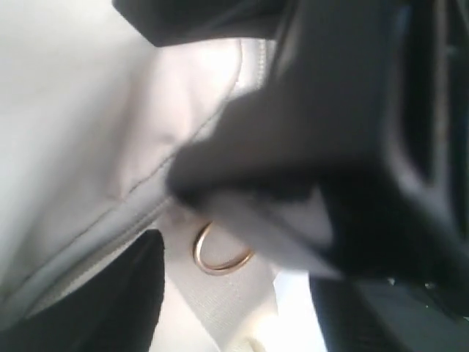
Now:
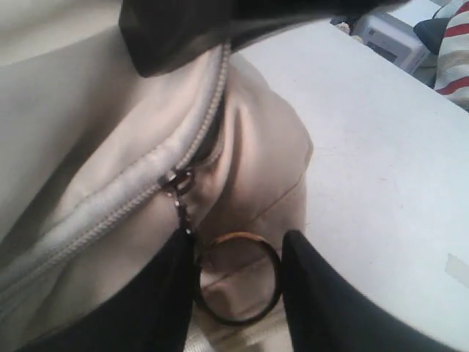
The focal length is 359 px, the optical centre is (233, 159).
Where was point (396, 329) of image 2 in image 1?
on the gripper
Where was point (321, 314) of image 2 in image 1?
on the gripper
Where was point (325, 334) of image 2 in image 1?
on the gripper
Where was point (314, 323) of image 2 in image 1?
on the gripper
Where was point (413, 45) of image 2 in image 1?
out of view
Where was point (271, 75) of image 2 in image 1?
out of view
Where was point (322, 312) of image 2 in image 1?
on the gripper
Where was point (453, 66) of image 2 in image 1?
out of view
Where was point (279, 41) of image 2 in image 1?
out of view
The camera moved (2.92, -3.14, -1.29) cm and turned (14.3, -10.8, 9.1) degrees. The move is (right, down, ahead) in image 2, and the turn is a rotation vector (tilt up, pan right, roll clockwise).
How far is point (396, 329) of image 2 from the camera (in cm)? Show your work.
Same point in image 1: it moves with the camera, so can't triangulate
Depth by eye ≈ 6.3 cm
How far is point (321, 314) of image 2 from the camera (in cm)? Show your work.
Same point in image 1: it moves with the camera, so can't triangulate
Depth by eye ≈ 7.1 cm
